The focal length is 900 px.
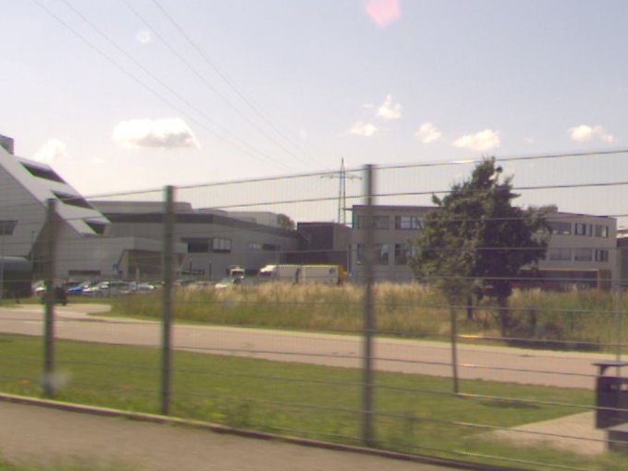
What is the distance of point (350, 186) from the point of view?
23.3ft

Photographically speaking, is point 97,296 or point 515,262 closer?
point 97,296

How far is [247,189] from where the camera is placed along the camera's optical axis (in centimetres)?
805

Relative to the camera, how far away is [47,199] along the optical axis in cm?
1039

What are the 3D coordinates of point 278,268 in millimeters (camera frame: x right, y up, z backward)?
(-269, -263, -7772)

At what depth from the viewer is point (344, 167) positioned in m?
7.21

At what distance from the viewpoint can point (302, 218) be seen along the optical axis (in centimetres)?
752

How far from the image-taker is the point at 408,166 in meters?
6.80

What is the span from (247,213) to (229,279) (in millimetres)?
570

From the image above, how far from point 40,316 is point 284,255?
3.93 meters

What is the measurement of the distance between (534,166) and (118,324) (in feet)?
15.9

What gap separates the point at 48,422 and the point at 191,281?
1729mm

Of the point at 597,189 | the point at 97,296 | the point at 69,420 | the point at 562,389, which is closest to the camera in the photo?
the point at 597,189

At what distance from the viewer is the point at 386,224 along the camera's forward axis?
6.73 m

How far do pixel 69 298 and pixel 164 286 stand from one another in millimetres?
1644

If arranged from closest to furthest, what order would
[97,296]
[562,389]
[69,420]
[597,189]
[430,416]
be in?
[597,189] < [69,420] < [97,296] < [430,416] < [562,389]

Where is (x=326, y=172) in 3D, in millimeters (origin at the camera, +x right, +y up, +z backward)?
(120, 492, -7450)

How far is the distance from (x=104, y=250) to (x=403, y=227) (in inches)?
152

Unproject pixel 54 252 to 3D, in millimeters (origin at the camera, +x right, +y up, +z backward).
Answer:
(-2625, -172, -10254)

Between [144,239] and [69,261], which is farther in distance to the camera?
[69,261]

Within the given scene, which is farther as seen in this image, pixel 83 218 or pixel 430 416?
pixel 430 416

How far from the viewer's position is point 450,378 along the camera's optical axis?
20744mm

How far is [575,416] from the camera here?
14.7m
